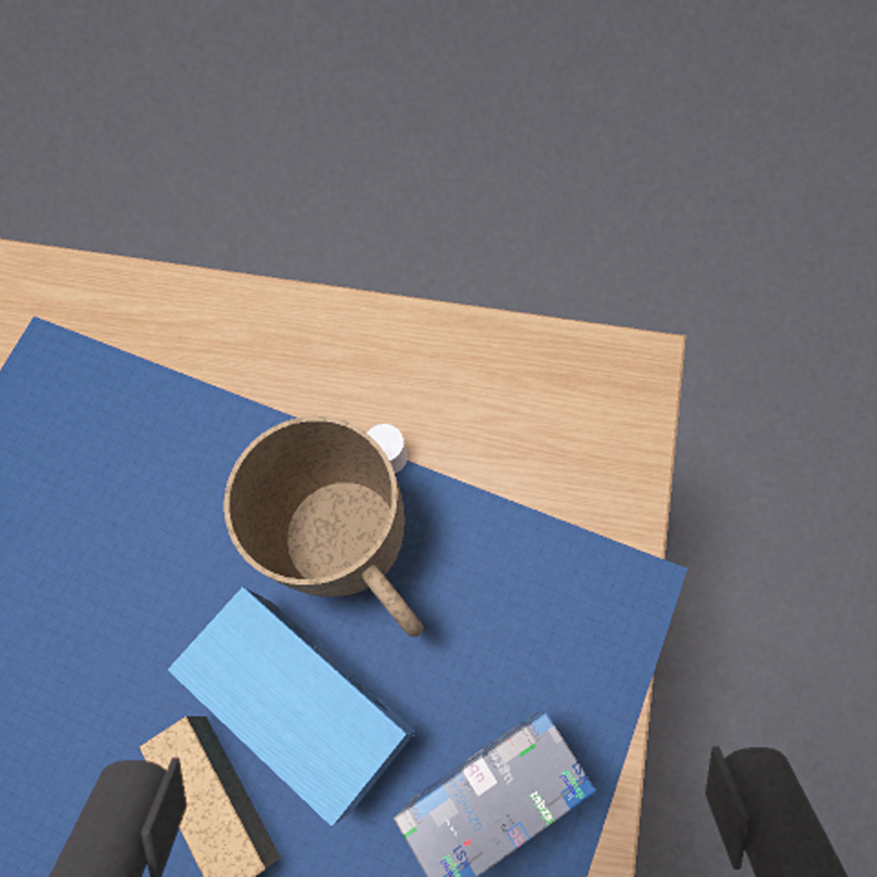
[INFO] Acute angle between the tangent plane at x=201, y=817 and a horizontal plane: 0°
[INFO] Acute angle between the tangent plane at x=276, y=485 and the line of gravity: 5°
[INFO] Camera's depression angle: 72°
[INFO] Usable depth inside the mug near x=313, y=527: 10 centimeters
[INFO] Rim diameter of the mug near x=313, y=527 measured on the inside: 9 centimeters
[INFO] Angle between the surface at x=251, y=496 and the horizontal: 88°
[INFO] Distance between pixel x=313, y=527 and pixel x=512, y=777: 22 centimeters
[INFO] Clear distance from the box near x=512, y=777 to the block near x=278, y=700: 2 centimeters
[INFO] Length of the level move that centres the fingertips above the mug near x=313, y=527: 15 centimeters
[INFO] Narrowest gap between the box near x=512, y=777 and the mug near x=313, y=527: 7 centimeters
